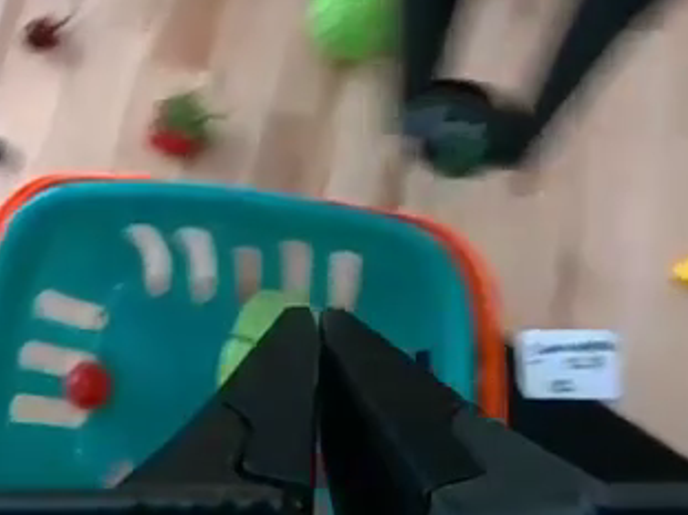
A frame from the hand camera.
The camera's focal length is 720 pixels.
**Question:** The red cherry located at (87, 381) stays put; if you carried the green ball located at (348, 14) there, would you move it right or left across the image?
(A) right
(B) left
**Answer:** (B) left

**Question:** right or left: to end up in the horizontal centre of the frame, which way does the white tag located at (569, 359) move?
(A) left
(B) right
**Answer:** (A) left

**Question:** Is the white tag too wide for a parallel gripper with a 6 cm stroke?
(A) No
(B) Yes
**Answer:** (A) No

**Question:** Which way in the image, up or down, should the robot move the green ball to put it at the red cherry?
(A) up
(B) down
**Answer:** (B) down

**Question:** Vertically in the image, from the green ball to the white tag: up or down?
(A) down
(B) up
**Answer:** (A) down

